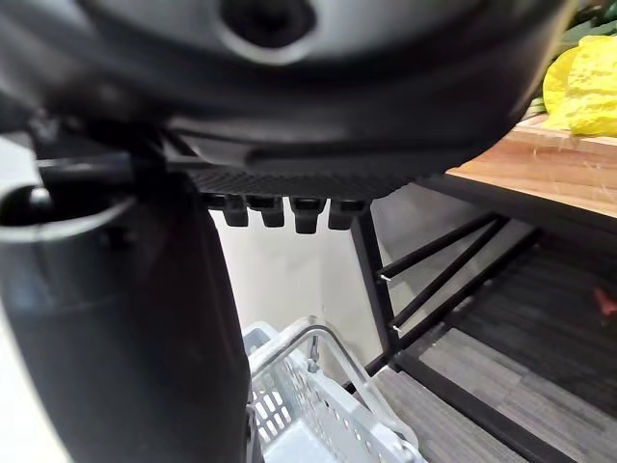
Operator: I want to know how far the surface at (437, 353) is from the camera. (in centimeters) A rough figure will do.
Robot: 87 centimeters.
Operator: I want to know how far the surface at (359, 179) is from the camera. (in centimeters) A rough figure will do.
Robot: 7 centimeters.
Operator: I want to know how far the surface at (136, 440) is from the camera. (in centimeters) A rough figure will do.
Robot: 6 centimeters.
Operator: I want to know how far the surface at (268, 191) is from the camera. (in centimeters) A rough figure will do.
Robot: 8 centimeters.
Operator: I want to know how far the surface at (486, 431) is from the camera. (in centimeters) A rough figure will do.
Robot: 67 centimeters.
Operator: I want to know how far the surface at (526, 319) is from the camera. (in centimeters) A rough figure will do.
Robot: 85 centimeters.
